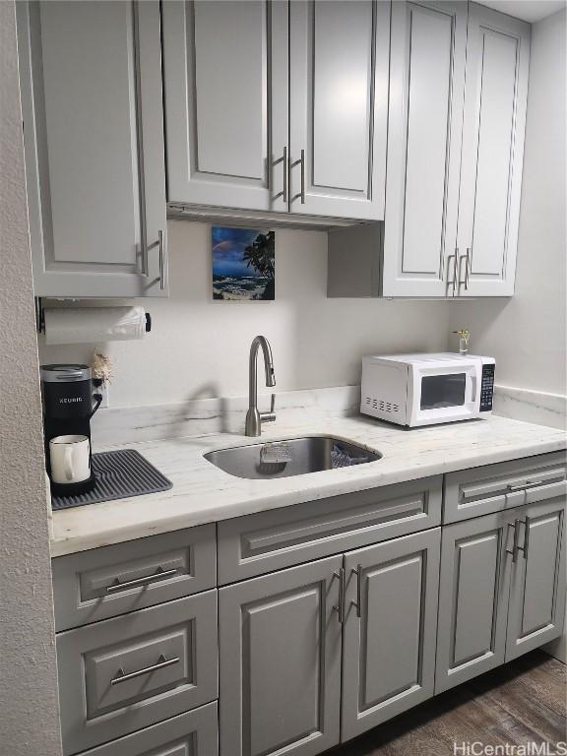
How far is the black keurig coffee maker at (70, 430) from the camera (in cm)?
143.8
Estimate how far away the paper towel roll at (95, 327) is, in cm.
161.4
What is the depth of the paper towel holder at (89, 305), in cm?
158.8
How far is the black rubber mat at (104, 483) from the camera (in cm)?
150.5
